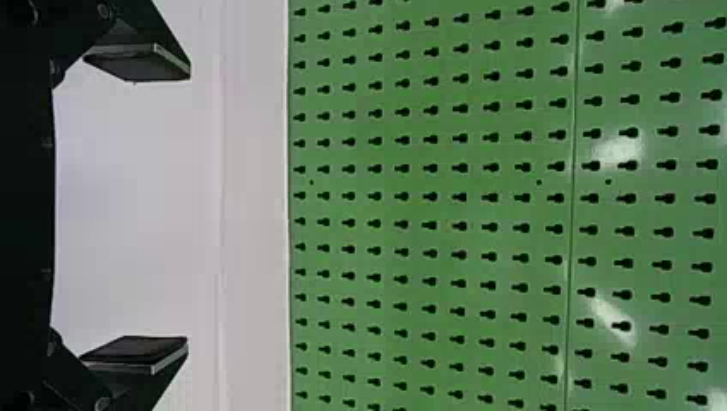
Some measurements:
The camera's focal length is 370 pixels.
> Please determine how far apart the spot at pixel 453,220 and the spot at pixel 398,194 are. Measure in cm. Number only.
10.6
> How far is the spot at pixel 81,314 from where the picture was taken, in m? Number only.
0.344
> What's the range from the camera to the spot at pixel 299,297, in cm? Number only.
72.9
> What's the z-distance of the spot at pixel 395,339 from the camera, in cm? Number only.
67.6
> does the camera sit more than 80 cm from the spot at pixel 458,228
Nope.
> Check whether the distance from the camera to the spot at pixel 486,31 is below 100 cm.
Yep.
